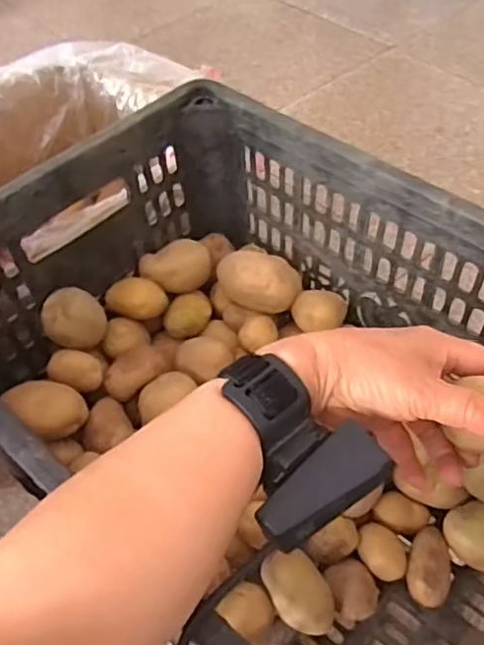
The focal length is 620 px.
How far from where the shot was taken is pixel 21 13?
2.054m

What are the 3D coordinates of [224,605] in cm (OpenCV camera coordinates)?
(-1.4, 23.8, 51.3)

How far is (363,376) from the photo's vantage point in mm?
320

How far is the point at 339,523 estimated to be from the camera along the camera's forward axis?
54.3cm

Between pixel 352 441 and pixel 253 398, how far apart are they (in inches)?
2.18

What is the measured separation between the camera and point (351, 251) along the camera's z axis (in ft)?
1.819

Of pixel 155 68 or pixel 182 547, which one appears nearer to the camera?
pixel 182 547

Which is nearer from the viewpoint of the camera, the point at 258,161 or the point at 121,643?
the point at 121,643

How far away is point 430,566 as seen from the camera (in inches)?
20.24

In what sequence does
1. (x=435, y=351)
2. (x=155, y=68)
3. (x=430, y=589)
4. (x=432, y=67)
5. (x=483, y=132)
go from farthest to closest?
(x=432, y=67) → (x=483, y=132) → (x=155, y=68) → (x=430, y=589) → (x=435, y=351)

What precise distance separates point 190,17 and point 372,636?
1865 mm

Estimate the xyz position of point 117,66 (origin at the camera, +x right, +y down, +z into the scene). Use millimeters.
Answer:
(-154, -319, 799)

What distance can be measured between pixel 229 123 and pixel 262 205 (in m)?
0.085

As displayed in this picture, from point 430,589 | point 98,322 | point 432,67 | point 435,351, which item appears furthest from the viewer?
point 432,67

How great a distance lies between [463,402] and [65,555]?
20.1 cm

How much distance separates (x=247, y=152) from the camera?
0.591 m

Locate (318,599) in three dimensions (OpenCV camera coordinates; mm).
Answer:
(63, 227, 496)

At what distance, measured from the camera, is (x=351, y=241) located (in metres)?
0.548

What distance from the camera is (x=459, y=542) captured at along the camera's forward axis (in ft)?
1.748

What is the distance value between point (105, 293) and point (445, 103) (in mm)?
1257

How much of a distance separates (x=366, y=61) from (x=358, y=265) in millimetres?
1356

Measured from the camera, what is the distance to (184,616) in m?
0.270

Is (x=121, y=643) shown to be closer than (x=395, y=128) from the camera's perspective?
Yes
